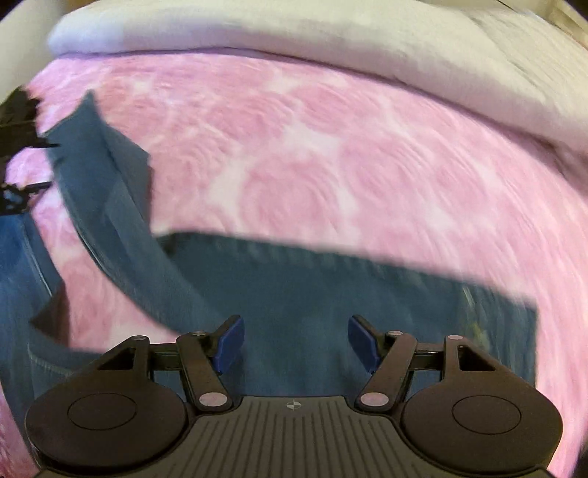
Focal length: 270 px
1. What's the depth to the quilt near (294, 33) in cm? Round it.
37
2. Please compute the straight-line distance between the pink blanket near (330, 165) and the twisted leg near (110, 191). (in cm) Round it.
27
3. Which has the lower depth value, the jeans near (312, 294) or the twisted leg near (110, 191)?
jeans
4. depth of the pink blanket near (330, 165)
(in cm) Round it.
30
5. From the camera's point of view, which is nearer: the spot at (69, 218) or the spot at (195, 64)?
spot at (69, 218)
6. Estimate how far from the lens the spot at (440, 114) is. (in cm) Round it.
37
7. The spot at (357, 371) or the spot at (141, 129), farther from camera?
spot at (141, 129)
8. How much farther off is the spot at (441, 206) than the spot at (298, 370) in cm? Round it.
9
